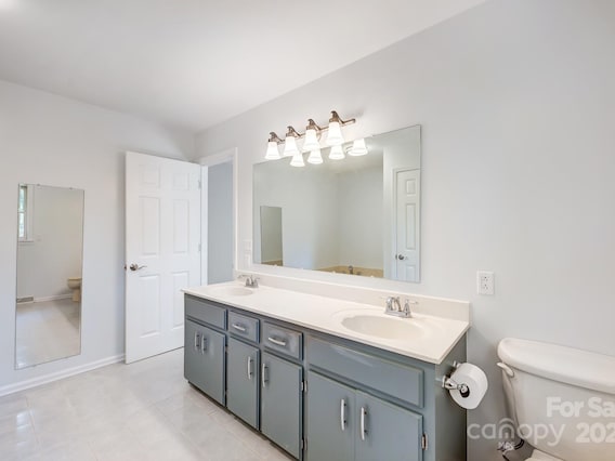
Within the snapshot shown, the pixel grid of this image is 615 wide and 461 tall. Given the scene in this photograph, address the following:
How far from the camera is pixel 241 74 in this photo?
84.9 inches

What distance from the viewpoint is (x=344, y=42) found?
178 centimetres

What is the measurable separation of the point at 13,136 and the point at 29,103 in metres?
0.31

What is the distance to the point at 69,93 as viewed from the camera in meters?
2.55

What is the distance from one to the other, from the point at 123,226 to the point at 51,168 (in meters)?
0.74

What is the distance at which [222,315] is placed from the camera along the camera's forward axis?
2.04m

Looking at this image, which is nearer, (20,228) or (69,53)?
(69,53)

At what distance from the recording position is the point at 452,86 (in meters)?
1.56

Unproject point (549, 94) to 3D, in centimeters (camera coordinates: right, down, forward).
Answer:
(108, -60, 130)

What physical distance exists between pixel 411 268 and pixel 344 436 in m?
0.92

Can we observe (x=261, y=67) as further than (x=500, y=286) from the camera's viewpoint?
Yes

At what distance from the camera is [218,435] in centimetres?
185

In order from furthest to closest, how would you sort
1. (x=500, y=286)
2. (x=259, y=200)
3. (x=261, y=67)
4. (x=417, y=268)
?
(x=259, y=200) > (x=261, y=67) > (x=417, y=268) > (x=500, y=286)

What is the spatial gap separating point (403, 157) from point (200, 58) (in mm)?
1477

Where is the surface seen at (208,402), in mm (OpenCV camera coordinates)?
(-735, 1276, 2213)

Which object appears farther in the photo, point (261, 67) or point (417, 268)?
point (261, 67)

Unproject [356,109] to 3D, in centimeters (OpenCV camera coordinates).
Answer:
(33, -81, 197)

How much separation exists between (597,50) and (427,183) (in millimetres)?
839

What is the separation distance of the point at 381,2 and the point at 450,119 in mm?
680

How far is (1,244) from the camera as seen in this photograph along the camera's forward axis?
2.32 meters

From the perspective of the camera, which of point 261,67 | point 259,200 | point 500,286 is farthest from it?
point 259,200

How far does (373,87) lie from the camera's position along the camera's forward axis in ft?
6.18

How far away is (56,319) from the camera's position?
2616 mm
